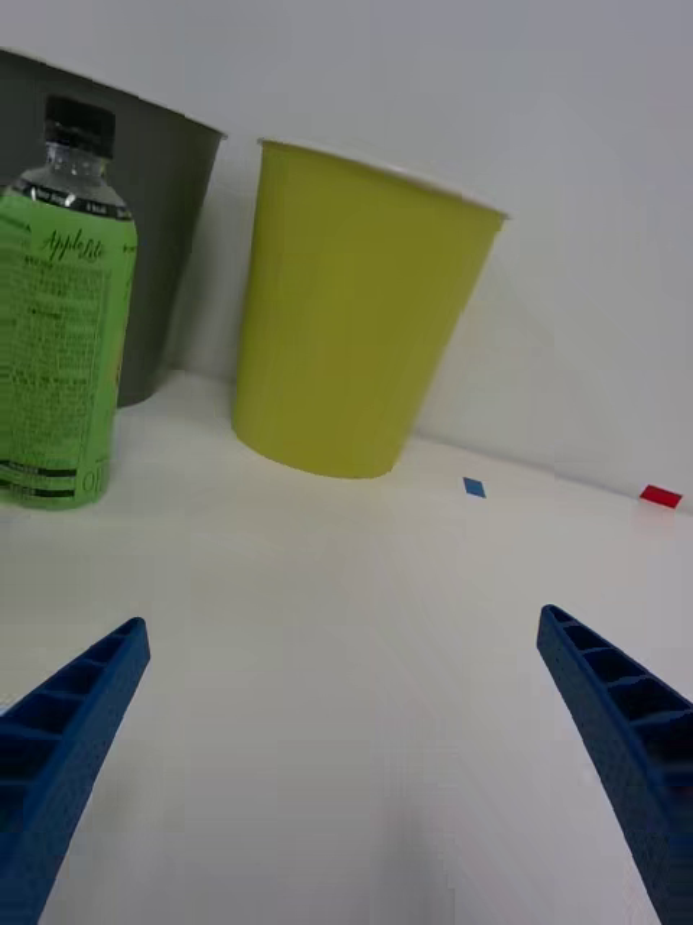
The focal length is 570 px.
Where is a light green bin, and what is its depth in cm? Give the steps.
Position in the image: (354, 318)
Edges: (302, 470), (386, 173)
Apparent size = √((386 - 302)² + (470 - 173)²) = 309 px
Actual size ≈ 22.6 cm
Distance = focal length · actual size / apparent size = 570 · 22.6 / 309 = 41.7 cm
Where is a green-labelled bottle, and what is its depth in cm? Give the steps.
Position in the image: (59, 314)
Edges: (68, 146), (68, 508)
Apparent size = 508 - 146 = 362 px
Actual size ≈ 18.5 cm
Distance = focal length · actual size / apparent size = 570 · 18.5 / 362 = 29.1 cm
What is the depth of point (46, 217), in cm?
25.5
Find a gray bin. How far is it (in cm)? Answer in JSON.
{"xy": [159, 246], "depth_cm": 42.9}
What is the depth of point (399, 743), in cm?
24.1
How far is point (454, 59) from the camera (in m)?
0.481
